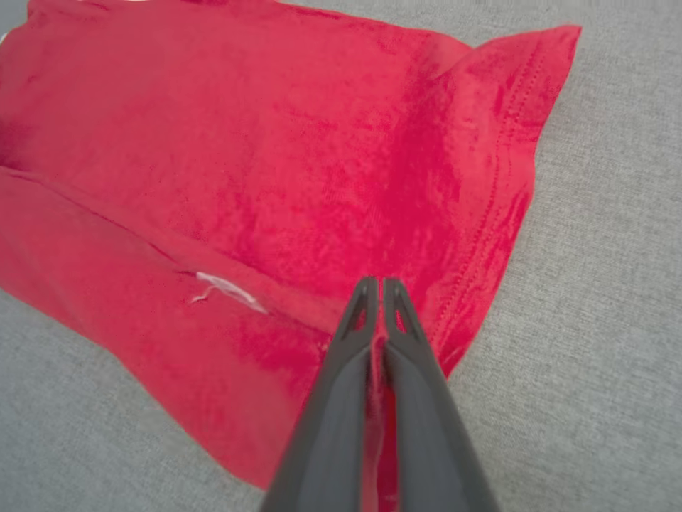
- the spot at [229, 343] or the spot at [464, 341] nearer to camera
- The spot at [464, 341].
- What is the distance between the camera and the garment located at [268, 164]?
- Roughly 7.6 inches.
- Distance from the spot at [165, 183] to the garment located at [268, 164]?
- Roughly 2.5 inches.
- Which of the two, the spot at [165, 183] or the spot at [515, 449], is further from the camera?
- The spot at [165, 183].
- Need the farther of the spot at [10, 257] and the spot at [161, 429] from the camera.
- The spot at [10, 257].
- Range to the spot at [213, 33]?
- Roughly 9.6 inches.
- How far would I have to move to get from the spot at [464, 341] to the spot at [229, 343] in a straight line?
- Roughly 4.1 inches.
